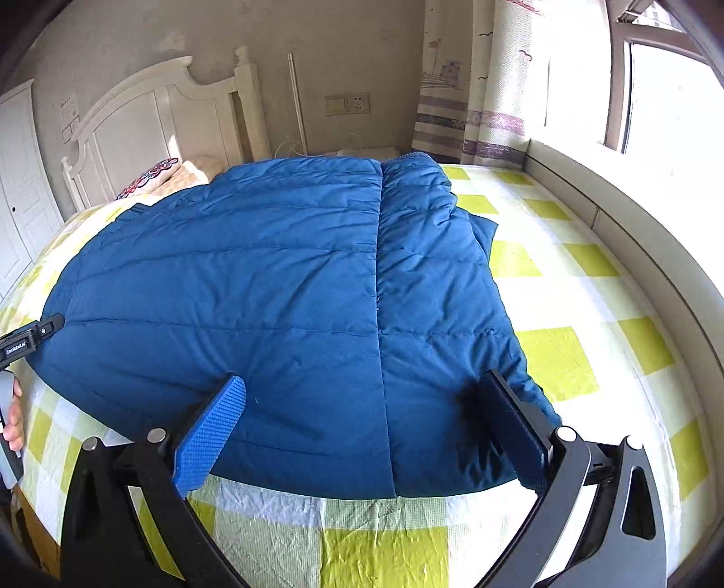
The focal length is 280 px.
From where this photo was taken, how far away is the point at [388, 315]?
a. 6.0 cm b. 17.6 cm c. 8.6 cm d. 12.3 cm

d.

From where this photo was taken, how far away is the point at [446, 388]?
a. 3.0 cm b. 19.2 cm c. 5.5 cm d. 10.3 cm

d.

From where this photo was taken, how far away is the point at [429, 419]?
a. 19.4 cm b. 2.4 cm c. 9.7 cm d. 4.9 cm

c.

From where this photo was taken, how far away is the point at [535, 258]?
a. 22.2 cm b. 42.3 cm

a.

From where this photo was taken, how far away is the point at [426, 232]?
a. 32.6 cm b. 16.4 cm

b.

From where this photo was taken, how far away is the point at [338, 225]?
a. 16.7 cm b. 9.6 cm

a.

